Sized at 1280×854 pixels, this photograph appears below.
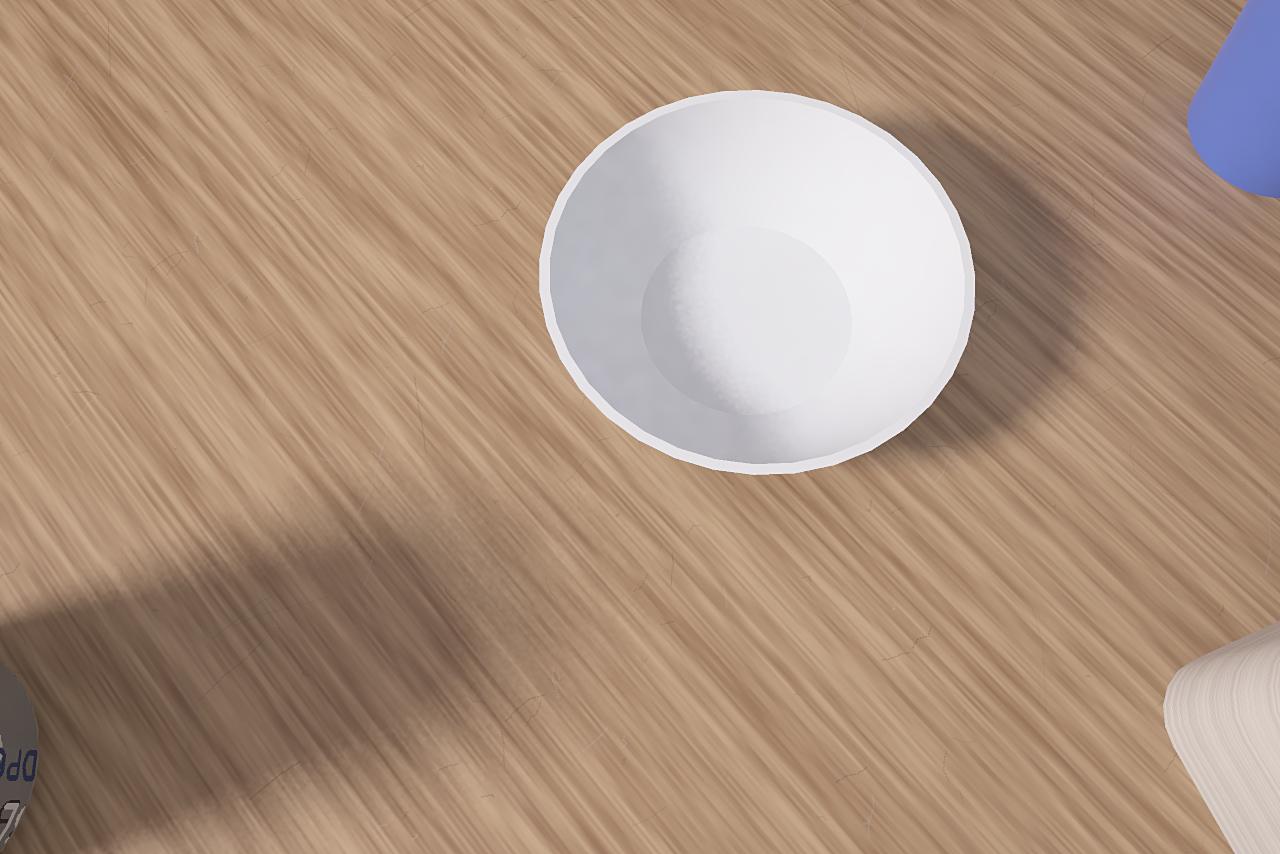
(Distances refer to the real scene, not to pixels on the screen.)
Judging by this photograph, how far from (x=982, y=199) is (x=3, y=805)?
0.342 meters

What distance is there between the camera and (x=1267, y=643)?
0.811ft

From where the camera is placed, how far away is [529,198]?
339mm

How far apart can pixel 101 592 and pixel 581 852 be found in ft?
0.524

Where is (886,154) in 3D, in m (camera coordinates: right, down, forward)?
(0.076, -0.084, 0.306)

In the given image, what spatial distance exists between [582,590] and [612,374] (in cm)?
6.5

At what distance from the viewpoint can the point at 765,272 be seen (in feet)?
1.063

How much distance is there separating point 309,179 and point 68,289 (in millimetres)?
86

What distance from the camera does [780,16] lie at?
1.201 ft

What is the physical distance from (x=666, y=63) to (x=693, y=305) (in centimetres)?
10.1

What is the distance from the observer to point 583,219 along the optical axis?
30.5cm

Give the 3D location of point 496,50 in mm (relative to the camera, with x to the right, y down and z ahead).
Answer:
(-52, -137, 361)

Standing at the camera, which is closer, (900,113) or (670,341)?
(670,341)

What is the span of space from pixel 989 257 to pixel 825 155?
0.066 meters

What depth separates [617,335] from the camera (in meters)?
0.309

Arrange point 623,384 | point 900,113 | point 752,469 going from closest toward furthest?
point 752,469 < point 623,384 < point 900,113

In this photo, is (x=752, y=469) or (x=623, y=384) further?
(x=623, y=384)

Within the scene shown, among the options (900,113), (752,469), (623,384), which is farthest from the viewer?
(900,113)

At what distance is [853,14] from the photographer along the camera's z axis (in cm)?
36.6

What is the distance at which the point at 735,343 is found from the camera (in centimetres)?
31.5

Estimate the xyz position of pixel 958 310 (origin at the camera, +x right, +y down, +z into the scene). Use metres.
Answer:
(0.092, -0.034, 0.286)

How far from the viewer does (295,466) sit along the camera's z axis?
30.6 cm
